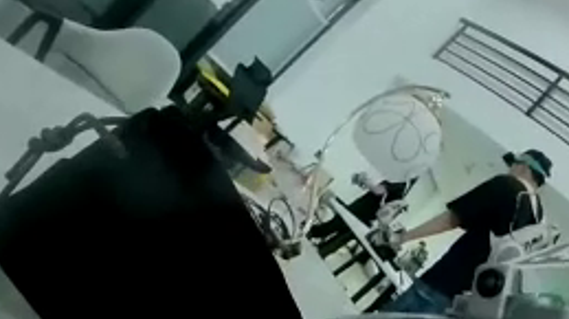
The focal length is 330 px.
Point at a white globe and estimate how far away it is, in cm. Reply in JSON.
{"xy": [400, 133], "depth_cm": 44.2}
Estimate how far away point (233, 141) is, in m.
2.547
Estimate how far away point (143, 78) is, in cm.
106.8
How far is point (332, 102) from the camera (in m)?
3.979
